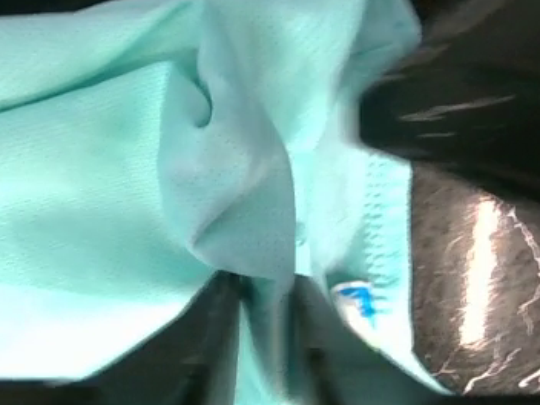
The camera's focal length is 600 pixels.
distance left right from fingers to the teal cloth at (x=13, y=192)? No need to be exact. Answer in a sentence.
Answer:
Lining my fingers up with the teal cloth takes a sideways move of 2 in left.
